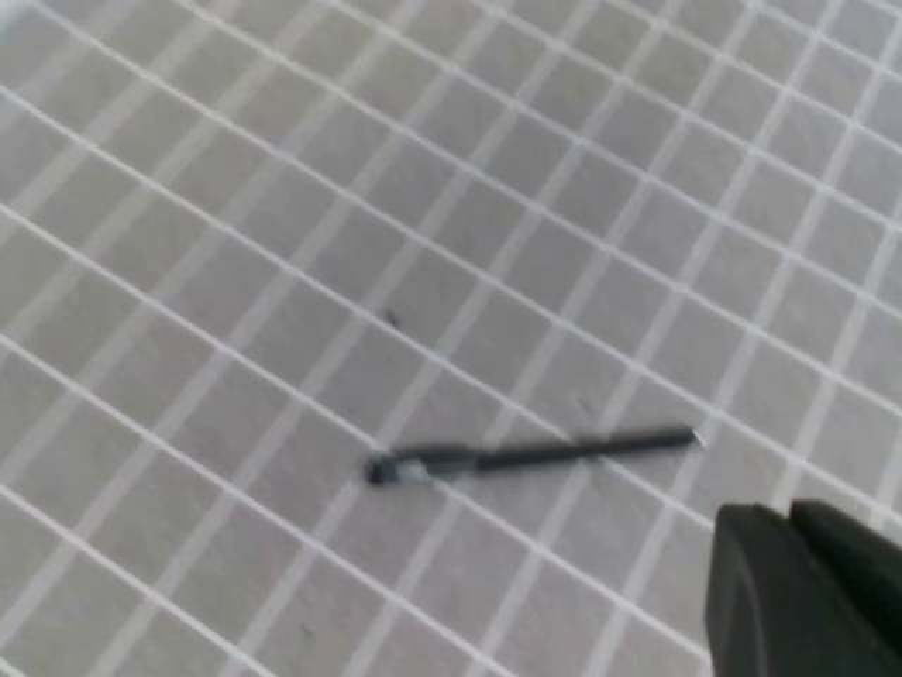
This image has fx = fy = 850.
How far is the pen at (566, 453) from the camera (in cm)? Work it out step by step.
Real size ≈ 14.6 cm
Endpoints: (363, 468), (702, 443)
Apparent size = √((702 − 363)² + (468 − 443)²) = 340 px
Depth = focal length × real size ÷ apparent size = 850 × 14.6 ÷ 340 = 36.5 cm
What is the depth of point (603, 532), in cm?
34.6
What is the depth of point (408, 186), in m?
0.408
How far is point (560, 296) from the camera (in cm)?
39.3
